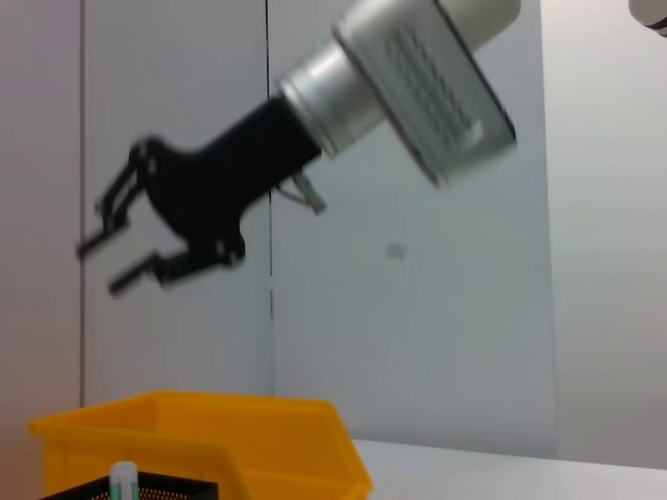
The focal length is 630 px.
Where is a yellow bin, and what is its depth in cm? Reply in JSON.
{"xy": [189, 439], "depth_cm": 40.0}
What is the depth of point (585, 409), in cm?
144.9
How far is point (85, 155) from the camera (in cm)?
59.9
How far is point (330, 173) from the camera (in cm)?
92.5
